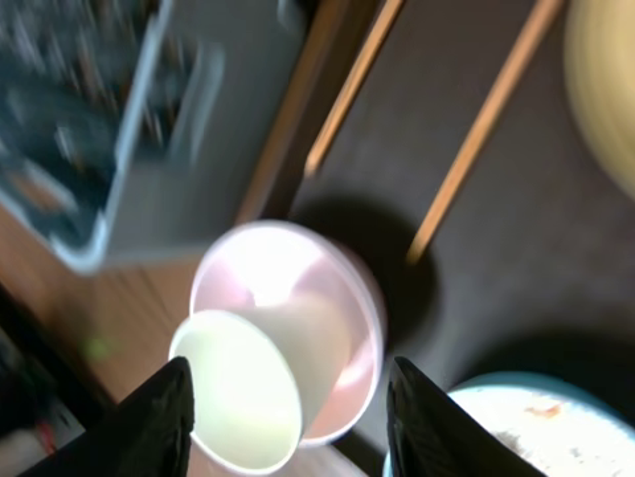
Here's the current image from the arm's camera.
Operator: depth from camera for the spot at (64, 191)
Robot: Around 27.7 cm.
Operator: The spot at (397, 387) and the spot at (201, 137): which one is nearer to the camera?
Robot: It's the spot at (397, 387).
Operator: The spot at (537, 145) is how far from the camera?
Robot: Close to 20.7 cm.
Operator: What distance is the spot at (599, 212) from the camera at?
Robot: The camera is 20.0 cm from the spot at (599, 212).
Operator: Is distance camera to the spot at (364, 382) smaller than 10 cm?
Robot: No
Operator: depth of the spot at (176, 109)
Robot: The camera is 21.8 cm from the spot at (176, 109).
